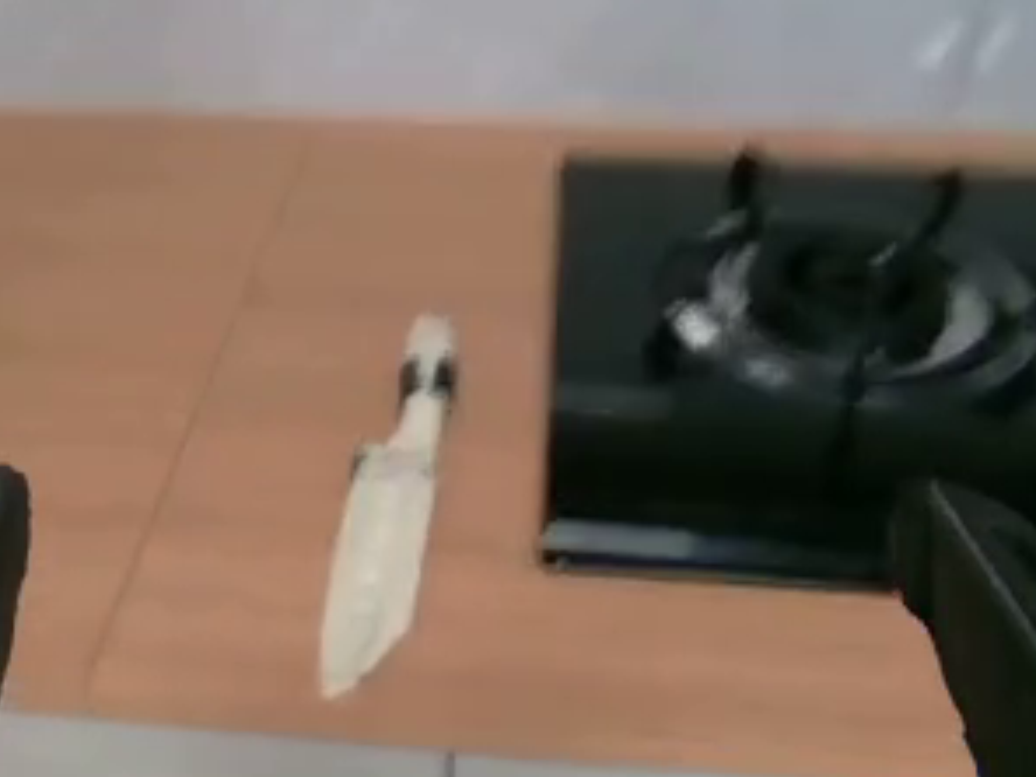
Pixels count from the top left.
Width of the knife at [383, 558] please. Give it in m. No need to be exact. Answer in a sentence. The width across the knife at [383, 558] works out to 0.04m.
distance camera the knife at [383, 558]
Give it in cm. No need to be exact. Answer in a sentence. Along the camera's viewing axis, the knife at [383, 558] is 53cm out.
